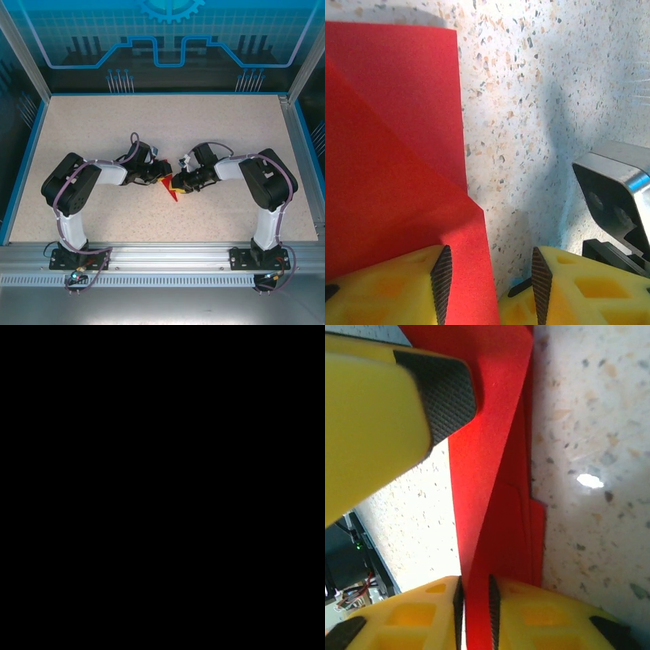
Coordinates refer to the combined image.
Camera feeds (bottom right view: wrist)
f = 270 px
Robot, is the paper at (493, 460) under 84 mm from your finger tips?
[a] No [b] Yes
b
